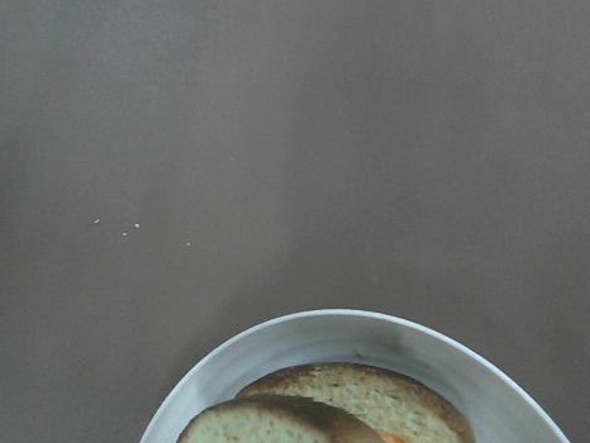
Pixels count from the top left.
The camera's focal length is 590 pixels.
> Please tell me the depth of point x=545, y=409 as seen from the camera. In centimeters, please. Roughly is fine.
Point x=545, y=409 sits about 22 cm away.
> Please determine whether point x=395, y=386 is closer to the camera than point x=132, y=163.
yes
> What is the Euclidean distance between point x=545, y=409 and point x=577, y=318, in centimeters? Roughly is fine.
About 4 cm apart.
> Is point x=326, y=348 in excess of 30 cm from the lens?
no
> Based on this photo, what's the distance between point x=119, y=41 and point x=395, y=386, in centimeters? Roughly is fine.
Around 26 cm, point to point.
> dist point x=32, y=220 to point x=326, y=348, in centimeters? Roughly is fine.
I get 21 cm.
